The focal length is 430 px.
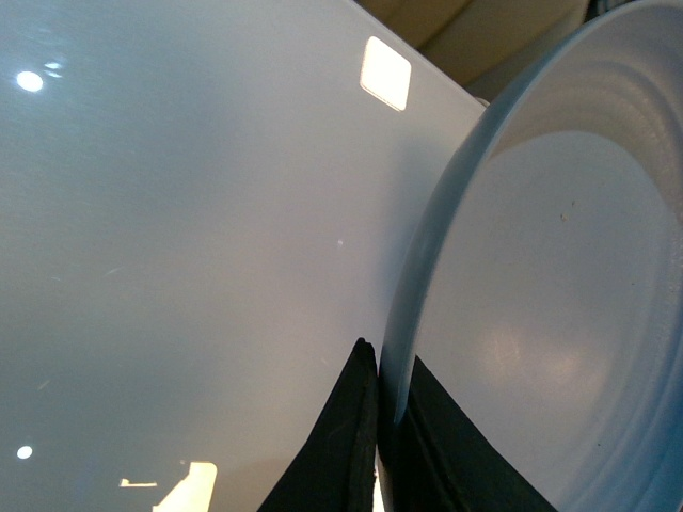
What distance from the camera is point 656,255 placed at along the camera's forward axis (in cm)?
17.6

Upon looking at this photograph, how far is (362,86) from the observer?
55.3 centimetres

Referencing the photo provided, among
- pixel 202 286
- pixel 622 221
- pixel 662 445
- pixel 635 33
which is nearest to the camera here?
pixel 635 33

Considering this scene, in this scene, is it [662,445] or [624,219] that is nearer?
[624,219]

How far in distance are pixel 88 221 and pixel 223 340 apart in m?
0.153

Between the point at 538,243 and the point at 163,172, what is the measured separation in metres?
0.340

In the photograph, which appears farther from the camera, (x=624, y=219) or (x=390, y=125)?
(x=390, y=125)

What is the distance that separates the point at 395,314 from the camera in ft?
0.281

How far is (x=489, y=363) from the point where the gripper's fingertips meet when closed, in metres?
0.047

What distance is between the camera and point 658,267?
0.179 meters

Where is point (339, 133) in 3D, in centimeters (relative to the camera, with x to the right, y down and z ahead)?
(-0.1, -15.6, 51.9)

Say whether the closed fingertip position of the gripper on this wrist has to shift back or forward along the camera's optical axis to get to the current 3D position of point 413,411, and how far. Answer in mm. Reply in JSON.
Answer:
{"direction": "back", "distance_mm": 27}

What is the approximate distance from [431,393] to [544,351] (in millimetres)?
87

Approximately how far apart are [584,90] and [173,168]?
0.348 metres

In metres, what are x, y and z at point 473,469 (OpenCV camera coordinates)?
(0.020, 0.031, 0.064)

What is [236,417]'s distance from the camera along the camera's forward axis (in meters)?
0.394

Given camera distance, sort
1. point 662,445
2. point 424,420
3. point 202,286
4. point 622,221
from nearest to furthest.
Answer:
1. point 424,420
2. point 622,221
3. point 662,445
4. point 202,286

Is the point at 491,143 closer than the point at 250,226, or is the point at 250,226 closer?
the point at 491,143

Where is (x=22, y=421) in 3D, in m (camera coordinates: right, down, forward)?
(-0.224, 0.113, 0.297)

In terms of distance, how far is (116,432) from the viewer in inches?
13.09

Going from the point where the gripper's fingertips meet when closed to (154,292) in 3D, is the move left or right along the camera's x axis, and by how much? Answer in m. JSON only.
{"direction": "left", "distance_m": 0.169}

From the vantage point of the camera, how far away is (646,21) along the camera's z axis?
110 millimetres

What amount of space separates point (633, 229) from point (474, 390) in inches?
3.85

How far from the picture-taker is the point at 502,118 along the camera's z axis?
0.275 ft

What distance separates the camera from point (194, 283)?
38.8 centimetres

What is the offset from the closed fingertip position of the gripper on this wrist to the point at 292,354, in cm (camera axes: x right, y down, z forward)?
(-5.8, 7.4, 33.7)

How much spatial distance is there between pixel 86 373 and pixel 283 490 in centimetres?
32.9
